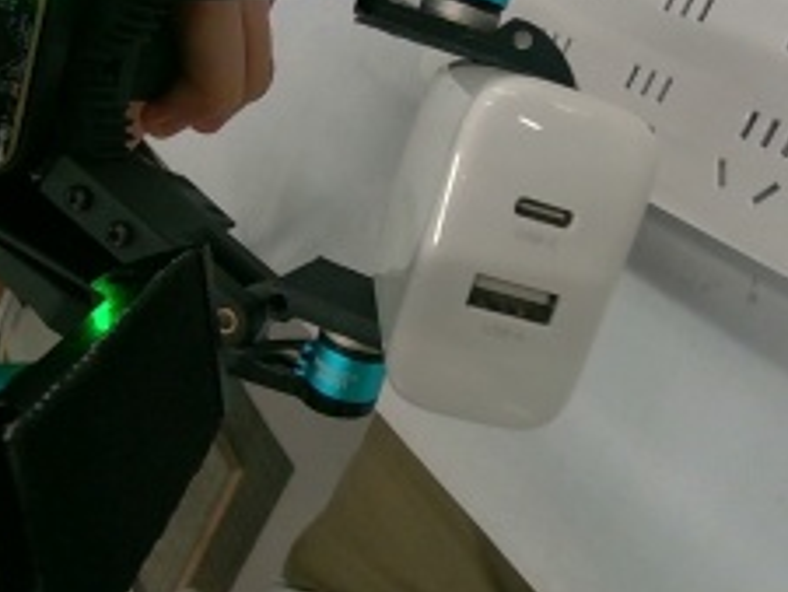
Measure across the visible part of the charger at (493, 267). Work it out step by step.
Real span ≈ 4.6 cm
Opposite edges: (442, 412), (558, 85)
Apparent span = √((558 - 442)² + (412 - 85)²) = 347 px
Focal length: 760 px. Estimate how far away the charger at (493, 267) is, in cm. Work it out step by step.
Depth = focal length · real span / apparent span = 760 · 4.6 / 347 = 10.1 cm
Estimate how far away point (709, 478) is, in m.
0.219
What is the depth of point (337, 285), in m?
0.145
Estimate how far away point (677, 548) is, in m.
0.221
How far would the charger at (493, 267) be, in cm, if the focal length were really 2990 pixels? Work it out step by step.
Depth = focal length · real span / apparent span = 2990 · 4.6 / 347 = 39.6 cm
